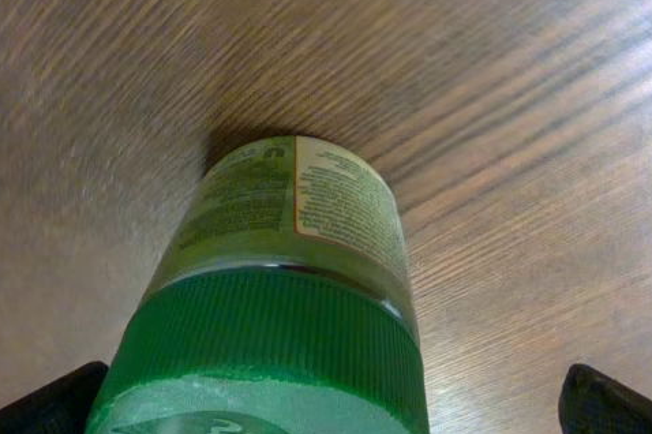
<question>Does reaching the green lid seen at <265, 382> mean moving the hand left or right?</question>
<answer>left</answer>
